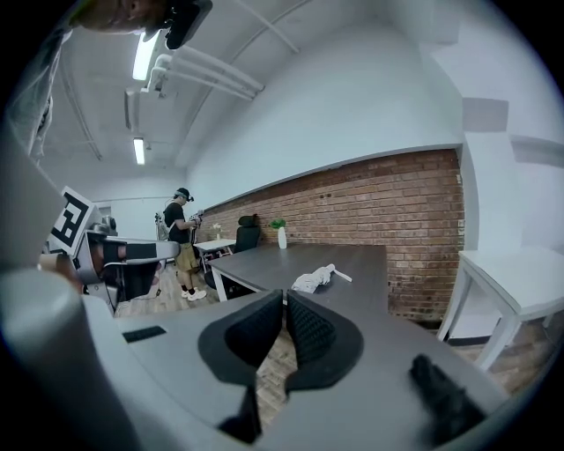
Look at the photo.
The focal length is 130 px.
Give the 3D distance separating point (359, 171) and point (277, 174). Close to 782 mm.
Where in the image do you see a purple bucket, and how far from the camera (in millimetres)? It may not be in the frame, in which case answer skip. skip
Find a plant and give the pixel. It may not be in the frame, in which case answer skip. (280, 233)
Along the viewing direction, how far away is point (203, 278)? It's roughly 2327 mm from the lens.
